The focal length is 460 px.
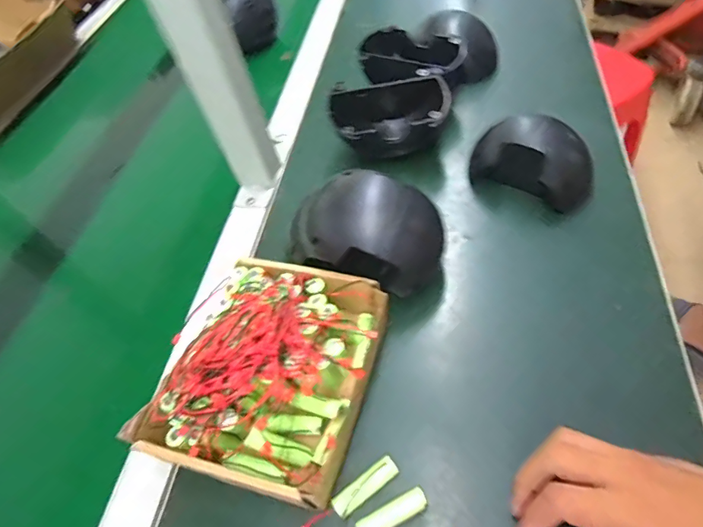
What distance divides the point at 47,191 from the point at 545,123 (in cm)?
77.3

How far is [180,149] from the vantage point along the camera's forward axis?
99.3 cm

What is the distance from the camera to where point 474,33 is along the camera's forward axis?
59.9 cm

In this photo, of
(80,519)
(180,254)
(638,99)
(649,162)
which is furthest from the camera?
(649,162)

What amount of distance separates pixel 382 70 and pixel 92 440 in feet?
2.07

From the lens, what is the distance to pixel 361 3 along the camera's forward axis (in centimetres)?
78.5

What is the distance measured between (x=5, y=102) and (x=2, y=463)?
0.52 meters

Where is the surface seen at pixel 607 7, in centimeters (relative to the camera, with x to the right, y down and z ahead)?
(101.6, -101.9, 166.8)

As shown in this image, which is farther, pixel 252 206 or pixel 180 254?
pixel 180 254

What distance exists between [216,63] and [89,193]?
0.55 metres

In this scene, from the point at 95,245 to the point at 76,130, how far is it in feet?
0.70

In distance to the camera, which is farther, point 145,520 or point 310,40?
point 310,40

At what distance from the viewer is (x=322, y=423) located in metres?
0.36

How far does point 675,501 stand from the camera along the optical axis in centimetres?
26.7

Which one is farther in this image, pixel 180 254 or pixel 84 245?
pixel 180 254

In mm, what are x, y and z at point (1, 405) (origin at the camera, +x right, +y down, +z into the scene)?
(-428, 171, 626)

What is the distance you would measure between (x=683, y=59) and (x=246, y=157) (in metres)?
1.65

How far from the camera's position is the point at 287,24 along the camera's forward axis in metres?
1.19

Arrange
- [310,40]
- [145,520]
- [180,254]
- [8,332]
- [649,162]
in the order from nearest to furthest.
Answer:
[145,520] < [8,332] < [310,40] < [180,254] < [649,162]

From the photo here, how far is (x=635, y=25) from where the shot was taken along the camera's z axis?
1.61m

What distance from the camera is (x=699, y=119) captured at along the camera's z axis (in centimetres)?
144.7

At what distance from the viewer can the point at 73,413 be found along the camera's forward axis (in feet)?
2.25

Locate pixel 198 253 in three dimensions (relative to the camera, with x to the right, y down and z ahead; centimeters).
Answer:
(-30.7, -2.5, 96.7)
